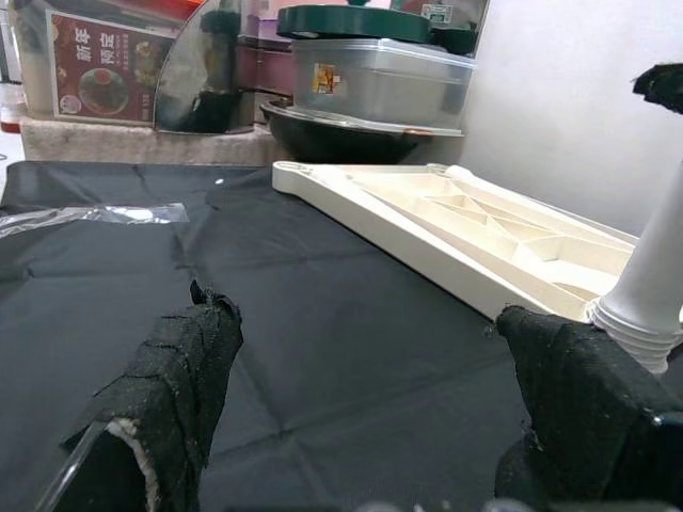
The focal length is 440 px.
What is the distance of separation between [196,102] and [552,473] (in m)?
0.999

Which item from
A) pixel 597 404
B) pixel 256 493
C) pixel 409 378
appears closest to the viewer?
pixel 597 404

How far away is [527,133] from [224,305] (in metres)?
0.840

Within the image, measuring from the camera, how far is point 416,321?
34.9cm

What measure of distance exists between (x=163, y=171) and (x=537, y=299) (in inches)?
21.13

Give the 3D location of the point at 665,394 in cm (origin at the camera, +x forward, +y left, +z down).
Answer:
(6.4, -4.7, 2.0)

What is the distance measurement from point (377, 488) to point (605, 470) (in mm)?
162

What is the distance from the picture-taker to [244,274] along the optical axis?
0.375 metres

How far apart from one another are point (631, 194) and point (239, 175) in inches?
24.45

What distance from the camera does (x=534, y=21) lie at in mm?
777

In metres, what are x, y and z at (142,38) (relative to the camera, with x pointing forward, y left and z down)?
(0.847, 0.401, -0.429)

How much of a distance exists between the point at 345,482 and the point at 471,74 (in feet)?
2.742

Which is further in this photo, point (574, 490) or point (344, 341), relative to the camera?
point (344, 341)

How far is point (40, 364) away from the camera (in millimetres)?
242

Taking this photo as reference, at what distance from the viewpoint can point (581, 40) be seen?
72.4cm

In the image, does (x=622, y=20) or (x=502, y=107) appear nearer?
(x=622, y=20)

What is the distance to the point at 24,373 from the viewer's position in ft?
0.769

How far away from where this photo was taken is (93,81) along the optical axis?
83.3 centimetres

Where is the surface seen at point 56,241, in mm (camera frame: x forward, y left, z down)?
(372, 251, -13)

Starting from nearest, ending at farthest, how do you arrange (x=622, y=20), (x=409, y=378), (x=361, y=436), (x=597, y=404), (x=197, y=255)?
(x=597, y=404), (x=361, y=436), (x=409, y=378), (x=197, y=255), (x=622, y=20)

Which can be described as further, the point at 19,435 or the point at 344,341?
the point at 344,341

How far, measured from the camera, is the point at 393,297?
1.248 ft

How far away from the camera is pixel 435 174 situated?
69.7 centimetres
